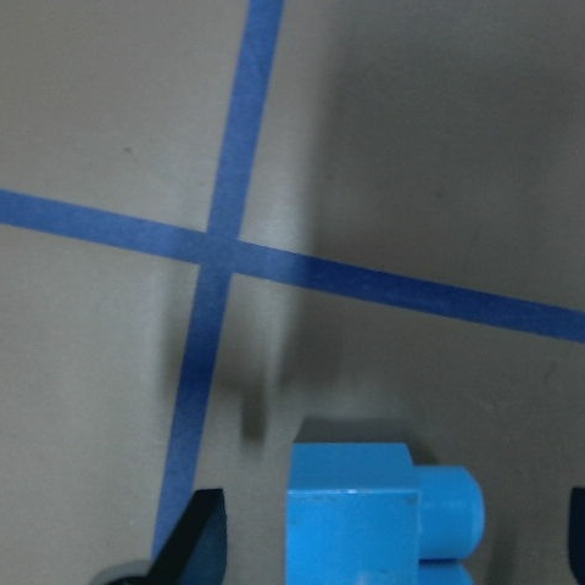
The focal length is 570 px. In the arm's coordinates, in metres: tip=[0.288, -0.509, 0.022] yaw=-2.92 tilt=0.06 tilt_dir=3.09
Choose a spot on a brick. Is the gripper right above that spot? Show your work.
Brick: pixel (354, 512)
Going straight down, the gripper lands at: (401, 497)
Offset right in the picture ≈ -0.014 m
Offset up in the picture ≈ -0.002 m
Picture right, in the arm's axes = (cos(yaw), sin(yaw)) = (cos(-2.92), sin(-2.92)) = (-0.976, -0.220)
Picture up, in the arm's axes = (-sin(yaw), cos(yaw)) = (0.220, -0.976)
Move = offset right · picture right + offset up · picture up = -0.014 · (-0.976, -0.220) + (-0.002) · (0.220, -0.976) = (0.013, 0.005) m
Target = tip + move = (0.288, -0.509) + (0.013, 0.005) = (0.301, -0.504) m
Distance to move = √(0.013² + 0.005²) = 0.014 m
Lined up (within 0.02 m)? 0.014 < 0.02, so yes
